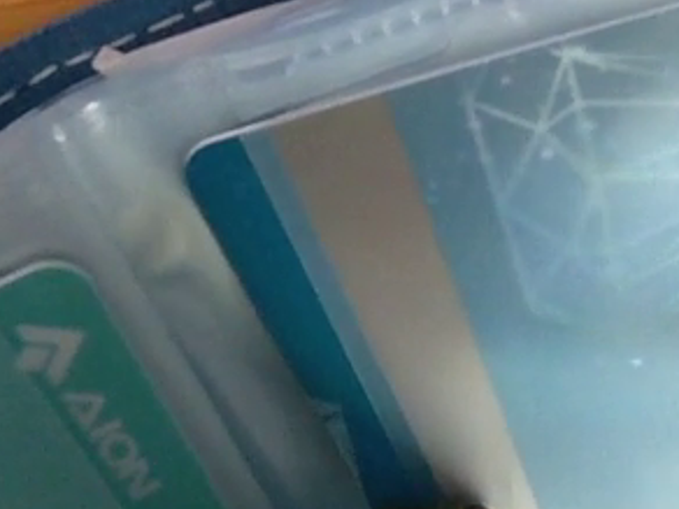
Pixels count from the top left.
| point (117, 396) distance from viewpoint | 3.2 in. |
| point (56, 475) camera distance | 3.4 in. |
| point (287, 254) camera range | 2.9 in. |
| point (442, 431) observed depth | 3.4 in. |
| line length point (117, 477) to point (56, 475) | 0.2 in. |
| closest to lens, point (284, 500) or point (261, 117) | Point (261, 117). |
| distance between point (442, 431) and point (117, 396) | 1.2 in. |
